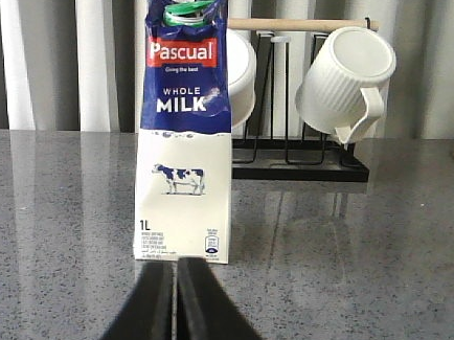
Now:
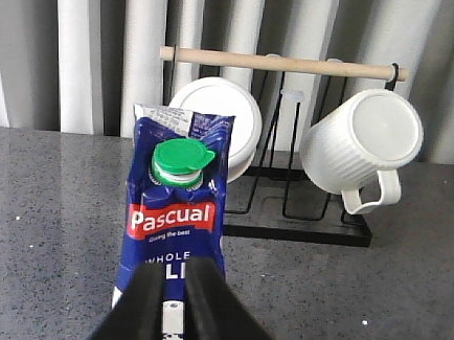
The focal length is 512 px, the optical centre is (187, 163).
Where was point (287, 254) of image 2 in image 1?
[292, 187]
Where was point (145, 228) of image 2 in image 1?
[162, 57]
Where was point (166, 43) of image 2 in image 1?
hidden
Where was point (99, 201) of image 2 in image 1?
[118, 164]
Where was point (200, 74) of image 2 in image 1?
hidden
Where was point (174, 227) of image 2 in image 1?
[185, 63]
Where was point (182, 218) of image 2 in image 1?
[191, 55]
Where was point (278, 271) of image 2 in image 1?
[285, 195]
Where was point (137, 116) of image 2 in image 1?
out of view
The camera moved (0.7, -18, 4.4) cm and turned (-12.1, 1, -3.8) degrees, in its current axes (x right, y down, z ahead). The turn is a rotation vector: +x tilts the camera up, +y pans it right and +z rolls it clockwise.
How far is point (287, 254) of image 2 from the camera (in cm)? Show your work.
Match in image 1: (292, 187)
Lens distortion: small
Without the rotation = (292, 187) rotated by (12.1, -1, 3.8) degrees = (286, 85)
Shift in y = 85 - 254 = -169 px
Pixels from centre = 85 - 163 = -78 px
Depth = (focal length * move down - pixels from centre * move ahead) / shift = (512 * (-18) - (-78) * 4.4) / (-169) = (-9216 - (-343.2)) / (-169) = -8872.8 / (-169) = 52.5 cm
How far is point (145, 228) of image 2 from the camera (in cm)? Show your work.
Match in image 1: (162, 57)
Lens distortion: small
Without the rotation = (162, 57) rotated by (12.1, -1, 3.8) degrees = (162, -65)
Shift in y = -65 - 228 = -293 px
Pixels from centre = -65 - 163 = -228 px
Depth = (focal length * move down - pixels from centre * move ahead) / shift = (512 * (-18) - (-228) * 4.4) / (-293) = (-9216 - (-1003.2)) / (-293) = -8212.8 / (-293) = 28.0 cm
